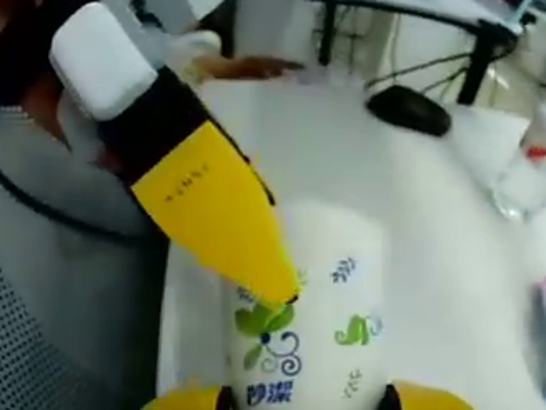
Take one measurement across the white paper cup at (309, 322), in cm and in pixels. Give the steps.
Actual size ≈ 5.2 cm
Edges: (228, 321), (383, 323)
Apparent size = sqrt((383 - 228)^2 + (323 - 321)^2) = 155 px
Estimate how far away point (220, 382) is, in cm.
18.0
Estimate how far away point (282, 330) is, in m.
0.10
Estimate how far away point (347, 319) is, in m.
0.11
